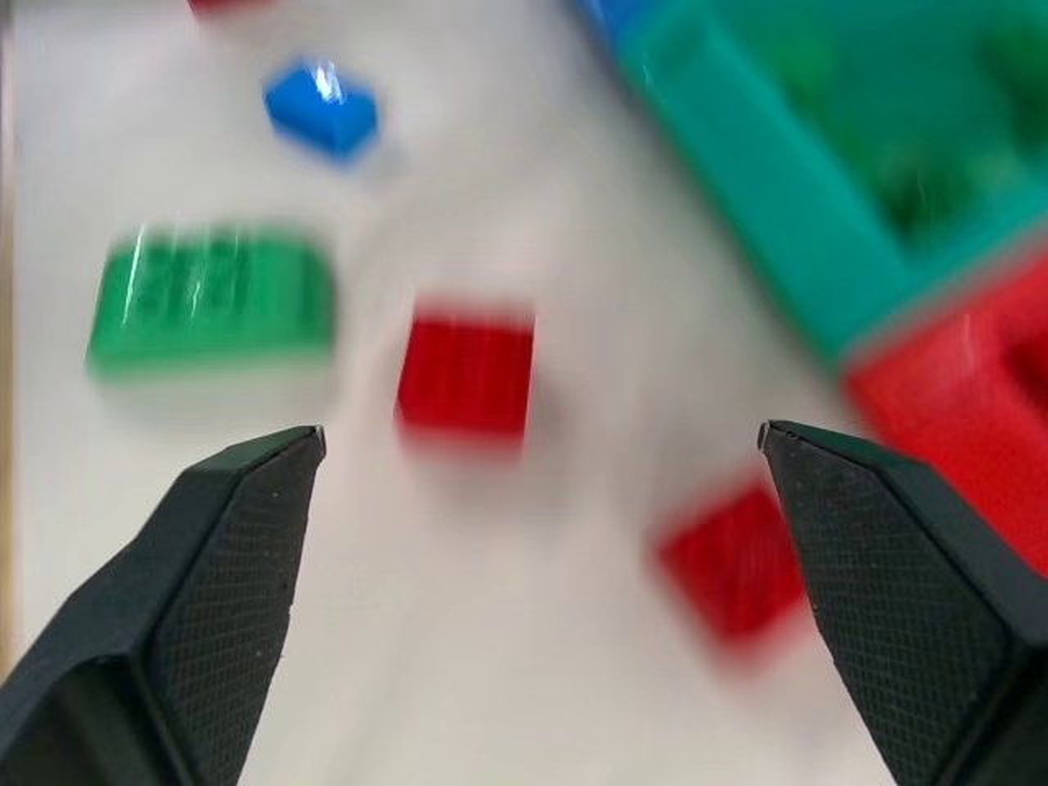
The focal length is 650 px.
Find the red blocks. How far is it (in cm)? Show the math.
Pixel: (465, 375)
Endpoints: (459, 438), (471, 308)
Span in the image = √((471 - 459)² + (438 - 308)²) = 131 px
Real span ≈ 3.5 cm
Depth = focal length · real span / span in the image = 650 · 3.5 / 131 = 17.4 cm
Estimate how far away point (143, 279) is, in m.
0.168
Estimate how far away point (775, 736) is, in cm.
13.8
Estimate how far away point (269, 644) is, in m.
0.079
